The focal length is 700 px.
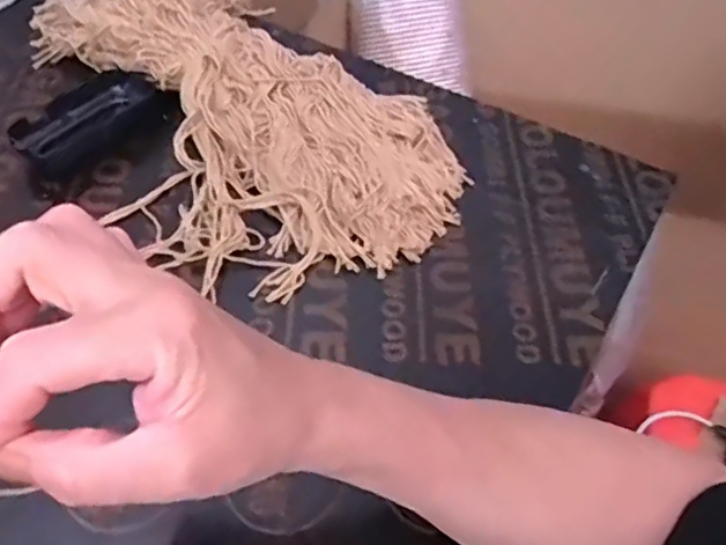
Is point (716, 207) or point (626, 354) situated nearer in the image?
point (626, 354)

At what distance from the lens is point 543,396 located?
0.416 metres

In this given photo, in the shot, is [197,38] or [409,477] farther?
[197,38]

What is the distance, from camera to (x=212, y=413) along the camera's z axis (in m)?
0.233

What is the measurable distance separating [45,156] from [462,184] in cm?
31.0

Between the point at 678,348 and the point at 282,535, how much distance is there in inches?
26.14

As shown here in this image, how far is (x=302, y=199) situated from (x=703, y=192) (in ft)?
3.296

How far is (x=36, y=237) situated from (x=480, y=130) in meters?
0.400

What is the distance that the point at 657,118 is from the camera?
3.592 ft

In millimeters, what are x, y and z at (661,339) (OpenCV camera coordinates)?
(371, 83, 861)

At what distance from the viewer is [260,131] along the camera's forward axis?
1.673 ft

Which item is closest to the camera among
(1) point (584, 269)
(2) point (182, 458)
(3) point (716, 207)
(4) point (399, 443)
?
(2) point (182, 458)

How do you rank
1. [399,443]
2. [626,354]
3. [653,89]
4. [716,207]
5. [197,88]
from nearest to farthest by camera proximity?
1. [399,443]
2. [197,88]
3. [626,354]
4. [653,89]
5. [716,207]

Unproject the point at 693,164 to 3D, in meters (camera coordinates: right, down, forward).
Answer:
(0.567, -0.185, 1.184)

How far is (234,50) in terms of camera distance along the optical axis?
552 mm

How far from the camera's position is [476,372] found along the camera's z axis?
0.423 m

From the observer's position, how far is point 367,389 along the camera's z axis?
0.935 ft

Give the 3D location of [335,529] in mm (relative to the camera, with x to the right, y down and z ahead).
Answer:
(-13, 129, 360)

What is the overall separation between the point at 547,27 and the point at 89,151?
2.533ft

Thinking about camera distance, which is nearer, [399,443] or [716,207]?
[399,443]

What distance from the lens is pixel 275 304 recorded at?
45.2cm

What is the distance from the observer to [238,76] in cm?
54.1

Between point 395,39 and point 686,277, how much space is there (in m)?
0.566
